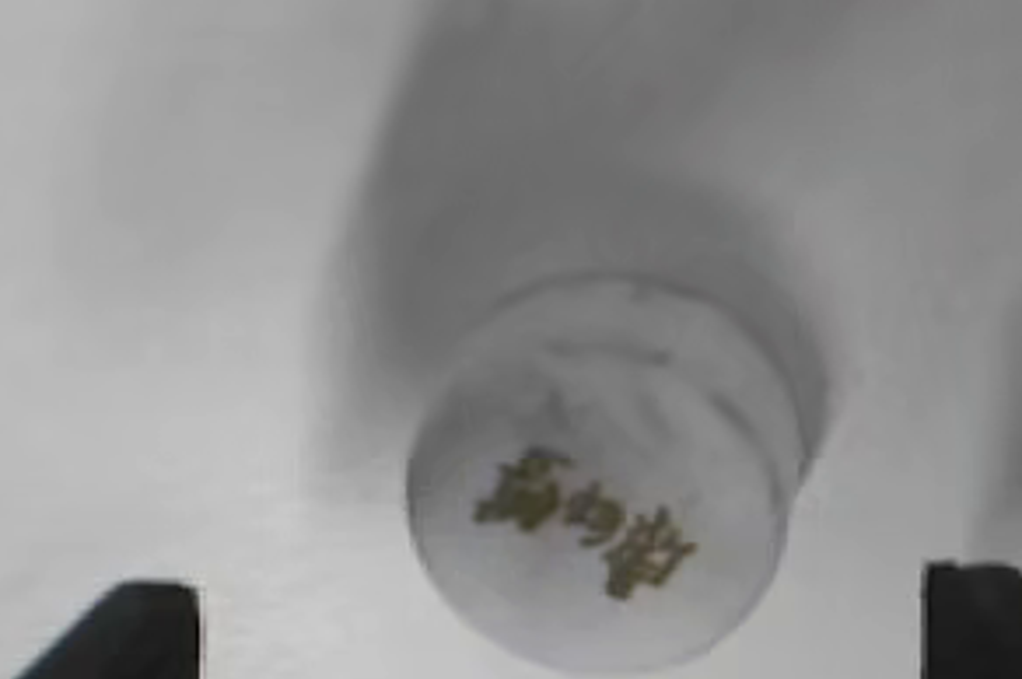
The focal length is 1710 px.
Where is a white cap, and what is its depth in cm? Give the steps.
Position in the image: (607, 467)
Edge pixels: (550, 665), (655, 284)
Size in pixels = √((655 − 550)² + (665 − 284)²) = 395 px
Actual size ≈ 3.0 cm
Depth = focal length × actual size ÷ size in pixels = 1710 × 3.0 ÷ 395 = 13.0 cm
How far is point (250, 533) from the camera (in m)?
0.146
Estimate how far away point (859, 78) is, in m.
0.122
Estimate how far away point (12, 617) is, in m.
0.154
